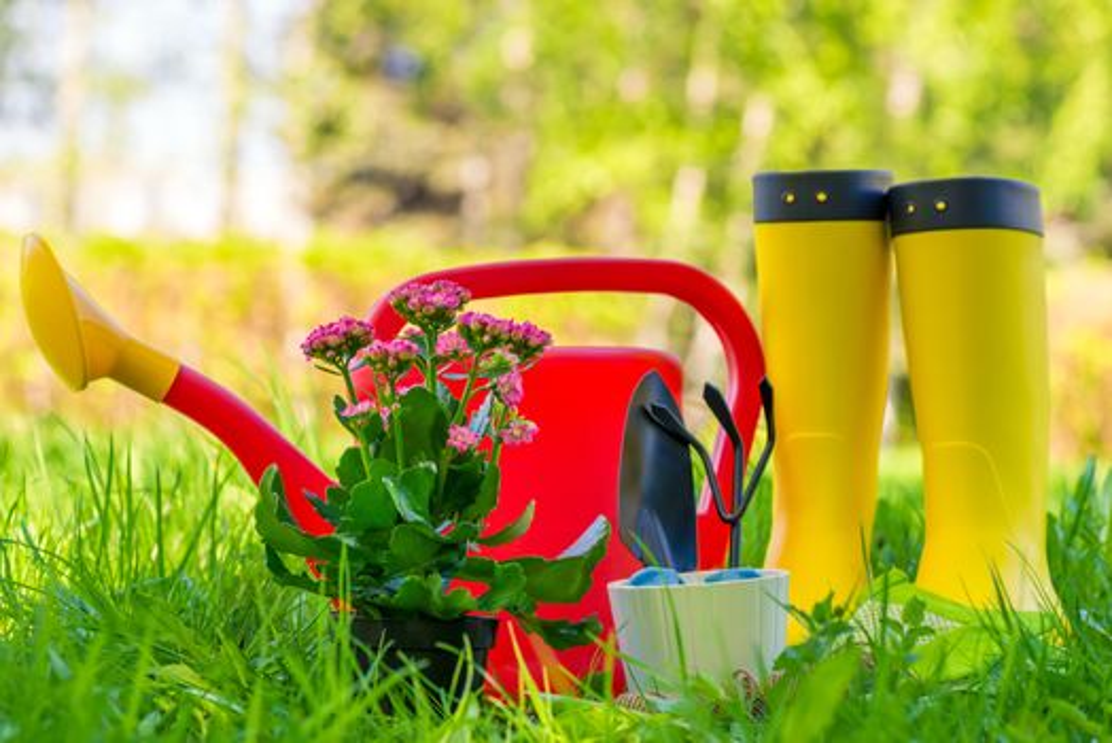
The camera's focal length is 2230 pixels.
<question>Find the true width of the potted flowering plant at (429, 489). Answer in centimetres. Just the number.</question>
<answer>24.0</answer>
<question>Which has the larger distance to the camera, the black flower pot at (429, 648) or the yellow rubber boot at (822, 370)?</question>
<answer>yellow rubber boot</answer>
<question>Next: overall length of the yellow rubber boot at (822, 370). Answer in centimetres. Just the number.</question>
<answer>39.7</answer>
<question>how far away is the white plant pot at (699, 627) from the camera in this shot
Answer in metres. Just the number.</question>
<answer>1.565</answer>
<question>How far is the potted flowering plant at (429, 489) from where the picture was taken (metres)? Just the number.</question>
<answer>1.515</answer>
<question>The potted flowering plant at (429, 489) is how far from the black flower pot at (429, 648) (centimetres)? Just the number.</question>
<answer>11.8</answer>
